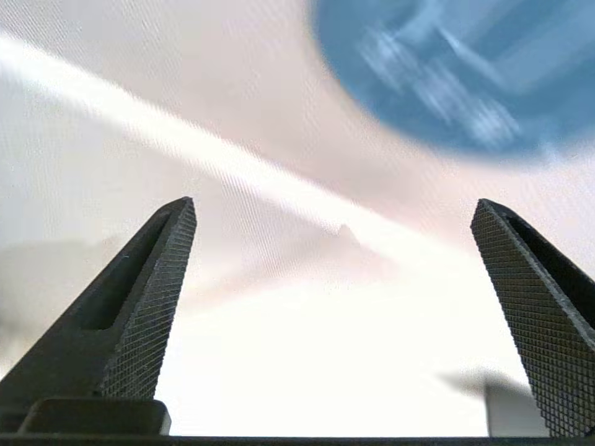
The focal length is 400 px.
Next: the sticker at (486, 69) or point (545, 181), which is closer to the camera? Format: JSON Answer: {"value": "sticker at (486, 69)"}
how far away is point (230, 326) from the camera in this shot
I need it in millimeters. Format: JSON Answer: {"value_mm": 363}
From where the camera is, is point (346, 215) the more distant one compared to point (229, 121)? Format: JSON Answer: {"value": true}
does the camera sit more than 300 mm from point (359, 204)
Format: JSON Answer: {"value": false}
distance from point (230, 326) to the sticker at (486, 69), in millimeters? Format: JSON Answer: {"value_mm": 298}
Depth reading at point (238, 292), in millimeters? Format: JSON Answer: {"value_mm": 295}
